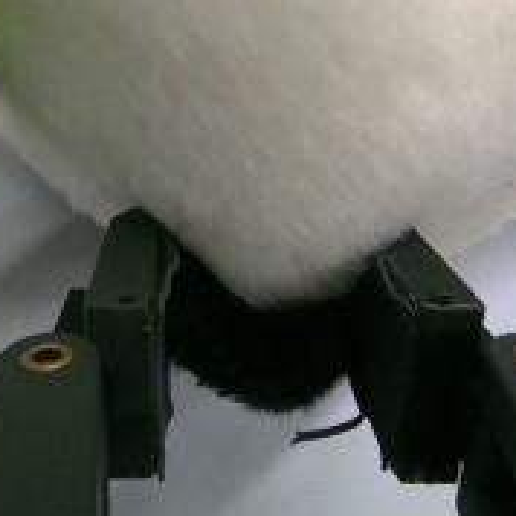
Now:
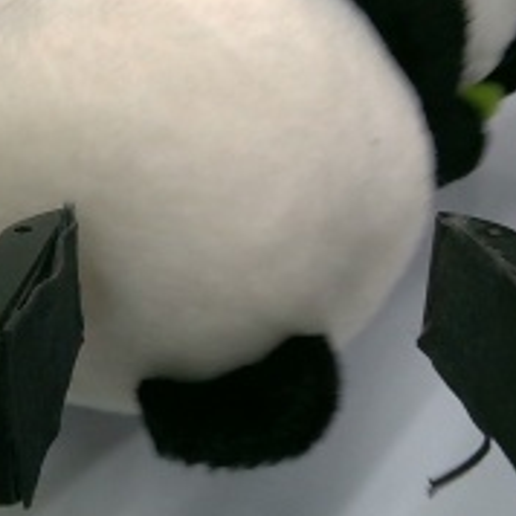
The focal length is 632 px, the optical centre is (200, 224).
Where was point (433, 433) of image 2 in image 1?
hidden
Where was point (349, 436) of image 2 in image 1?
hidden
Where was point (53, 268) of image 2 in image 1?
on the gripper
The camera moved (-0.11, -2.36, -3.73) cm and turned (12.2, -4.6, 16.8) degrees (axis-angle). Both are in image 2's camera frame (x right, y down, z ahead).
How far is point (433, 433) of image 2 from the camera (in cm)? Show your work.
In image 1: hidden, so can't triangulate
Estimated depth ≈ 18.6 cm
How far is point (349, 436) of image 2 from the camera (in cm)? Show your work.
In image 1: hidden, so can't triangulate
Estimated depth ≈ 18.3 cm
